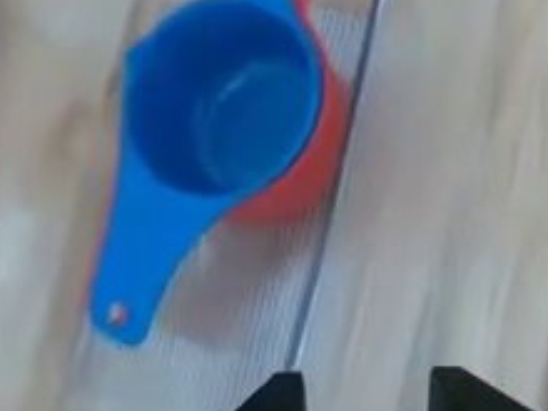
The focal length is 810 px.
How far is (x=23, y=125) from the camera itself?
41.2 cm

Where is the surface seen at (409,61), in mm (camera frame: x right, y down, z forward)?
(58, -60, 346)

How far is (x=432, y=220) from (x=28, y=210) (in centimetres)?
19.9

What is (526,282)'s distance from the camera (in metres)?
0.310

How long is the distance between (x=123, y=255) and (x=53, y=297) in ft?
0.292

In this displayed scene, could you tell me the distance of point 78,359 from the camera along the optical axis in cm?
37.4

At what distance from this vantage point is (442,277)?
0.322m

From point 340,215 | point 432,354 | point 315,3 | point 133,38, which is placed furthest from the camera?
point 133,38

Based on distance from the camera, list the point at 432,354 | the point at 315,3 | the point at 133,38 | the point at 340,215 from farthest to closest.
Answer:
the point at 133,38
the point at 315,3
the point at 340,215
the point at 432,354

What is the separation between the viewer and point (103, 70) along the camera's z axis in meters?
0.401

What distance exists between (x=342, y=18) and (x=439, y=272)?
121 millimetres

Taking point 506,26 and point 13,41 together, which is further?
point 13,41

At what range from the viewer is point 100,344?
37.1 cm

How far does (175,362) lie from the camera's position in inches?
14.02

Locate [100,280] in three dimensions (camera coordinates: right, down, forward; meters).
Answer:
(-0.068, 0.030, 0.319)

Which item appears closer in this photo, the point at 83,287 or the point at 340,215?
the point at 340,215

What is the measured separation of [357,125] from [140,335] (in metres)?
0.126

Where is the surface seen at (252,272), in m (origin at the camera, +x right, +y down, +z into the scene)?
(-0.009, 0.030, 0.351)

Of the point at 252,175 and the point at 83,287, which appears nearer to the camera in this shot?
the point at 252,175

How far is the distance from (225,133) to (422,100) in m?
0.084

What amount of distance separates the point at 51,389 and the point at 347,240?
15.8cm

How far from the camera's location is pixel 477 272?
0.318m

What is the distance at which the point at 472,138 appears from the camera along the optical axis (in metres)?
0.329
